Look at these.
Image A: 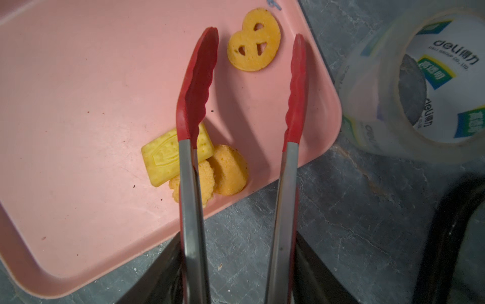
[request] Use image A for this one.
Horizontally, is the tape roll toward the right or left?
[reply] right
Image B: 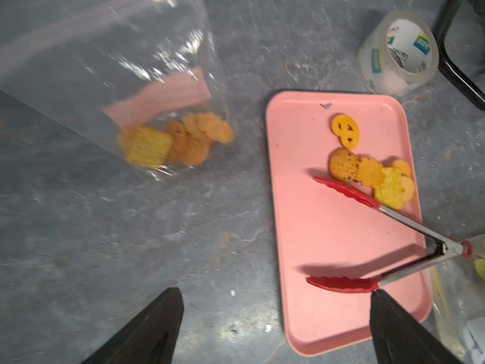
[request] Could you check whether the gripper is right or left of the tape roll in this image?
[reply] left
